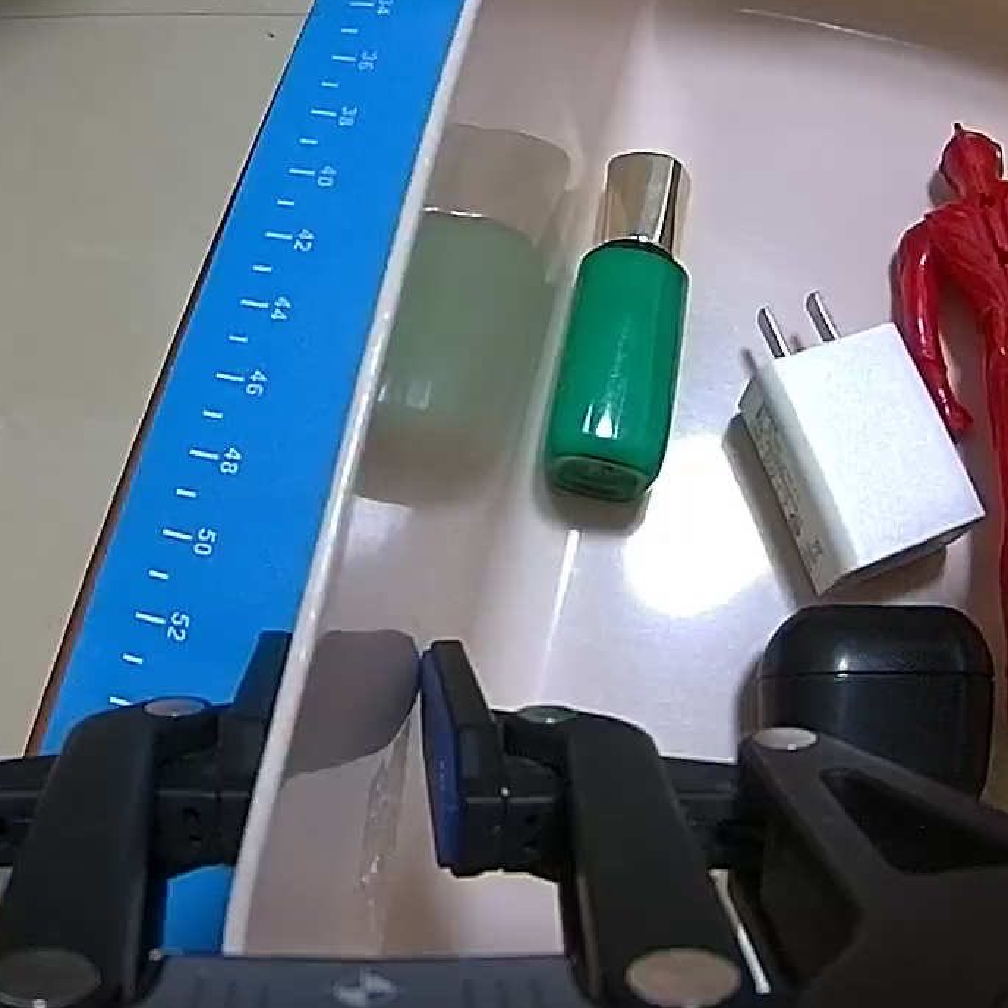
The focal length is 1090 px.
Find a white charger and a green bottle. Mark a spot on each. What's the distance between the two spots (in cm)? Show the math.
White charger: at (857, 456), depth ≈ 19.5 cm
Green bottle: at (616, 353), depth ≈ 21.1 cm
Difference in the image plane ≈ 4.9 cm
Depth difference = 21.1 − 19.5 = 1.6 cm
Total distance = √(difference in the image plane² + depth difference²) = √(4.9² + 1.6²) = 5.2 cm
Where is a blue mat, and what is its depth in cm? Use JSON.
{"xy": [367, 60], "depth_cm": 27.9}
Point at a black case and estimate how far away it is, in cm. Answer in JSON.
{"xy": [879, 690], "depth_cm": 17.5}
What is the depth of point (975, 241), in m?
0.21
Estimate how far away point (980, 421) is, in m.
0.21
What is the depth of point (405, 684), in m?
0.14
